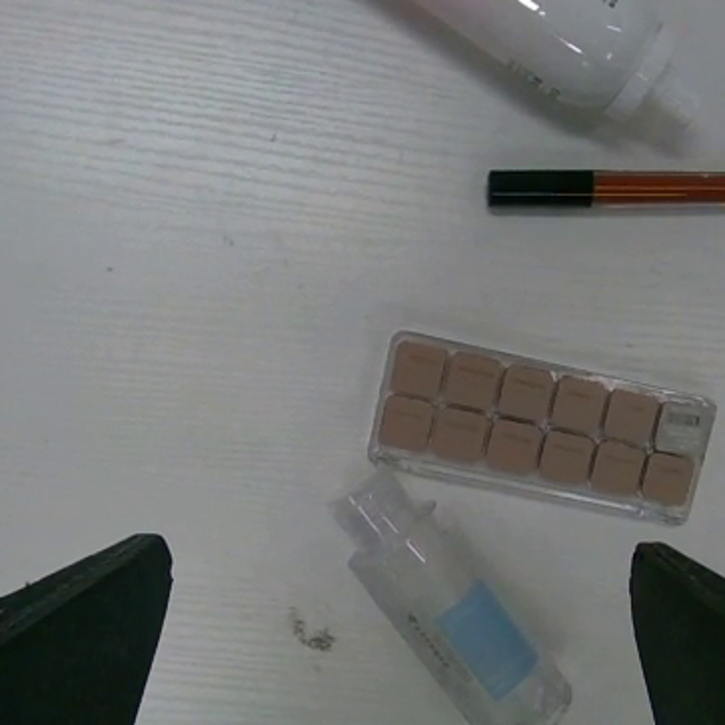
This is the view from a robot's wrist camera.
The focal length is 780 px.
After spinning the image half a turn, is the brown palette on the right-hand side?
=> no
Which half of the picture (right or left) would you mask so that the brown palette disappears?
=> right
